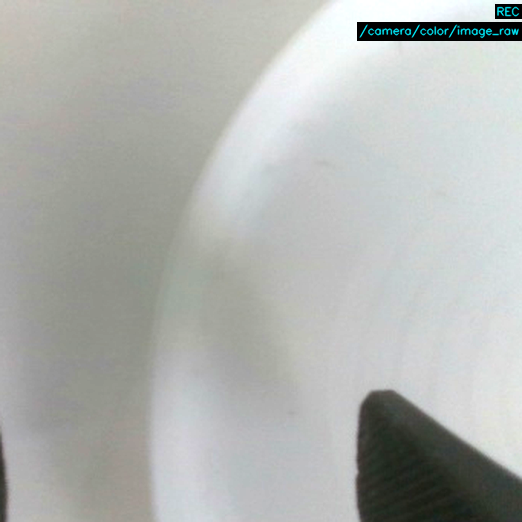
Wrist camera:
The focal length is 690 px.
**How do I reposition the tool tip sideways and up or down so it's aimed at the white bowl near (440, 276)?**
52 millimeters right and 21 millimeters up

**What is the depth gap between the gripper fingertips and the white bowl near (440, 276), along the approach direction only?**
32 millimeters

